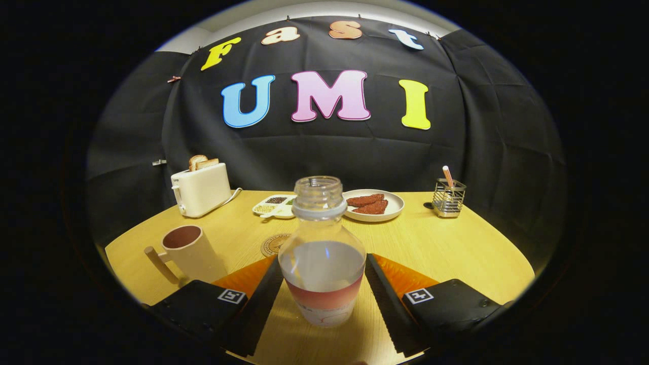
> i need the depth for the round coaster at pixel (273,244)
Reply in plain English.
Close to 275 millimeters.
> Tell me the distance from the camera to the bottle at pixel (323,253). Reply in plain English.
It's roughly 101 millimeters from the lens.
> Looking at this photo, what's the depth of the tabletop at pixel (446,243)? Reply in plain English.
262 millimeters.
